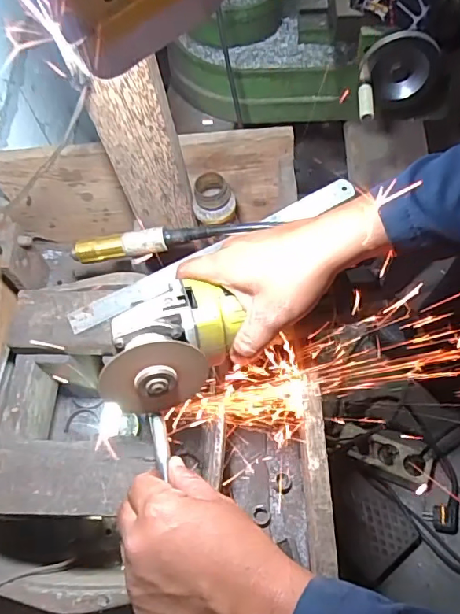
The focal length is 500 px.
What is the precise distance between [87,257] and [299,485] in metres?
0.350

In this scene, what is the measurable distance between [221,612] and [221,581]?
0.016 m

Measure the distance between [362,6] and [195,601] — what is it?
0.661 meters

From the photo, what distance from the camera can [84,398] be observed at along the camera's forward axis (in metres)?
0.613

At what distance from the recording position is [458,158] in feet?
1.180

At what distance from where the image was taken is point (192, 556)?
0.953 ft

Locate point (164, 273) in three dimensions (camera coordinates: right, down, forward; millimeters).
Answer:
(-63, -31, 520)

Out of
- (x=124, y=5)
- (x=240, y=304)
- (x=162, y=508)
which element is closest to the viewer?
(x=124, y=5)

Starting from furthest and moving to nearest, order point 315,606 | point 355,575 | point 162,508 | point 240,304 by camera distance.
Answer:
point 355,575
point 240,304
point 162,508
point 315,606

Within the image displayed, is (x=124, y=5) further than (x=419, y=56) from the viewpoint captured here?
No

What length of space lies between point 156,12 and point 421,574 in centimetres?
85.0

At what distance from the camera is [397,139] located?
78.2 centimetres

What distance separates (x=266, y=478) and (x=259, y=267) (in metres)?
0.278

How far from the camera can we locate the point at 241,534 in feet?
0.982

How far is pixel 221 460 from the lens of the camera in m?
0.467

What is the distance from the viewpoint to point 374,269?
1.446 feet

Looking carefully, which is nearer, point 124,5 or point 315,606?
point 124,5

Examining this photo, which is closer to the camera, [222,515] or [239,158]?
[222,515]

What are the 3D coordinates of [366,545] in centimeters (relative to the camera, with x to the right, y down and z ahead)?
(21.8, 37.6, 74.4)

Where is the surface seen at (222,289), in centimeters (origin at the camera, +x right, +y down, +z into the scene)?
(-0.3, -1.2, 41.1)

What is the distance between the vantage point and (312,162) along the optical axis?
1.197 metres

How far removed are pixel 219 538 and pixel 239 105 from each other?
0.671 m

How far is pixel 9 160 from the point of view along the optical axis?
1.911ft
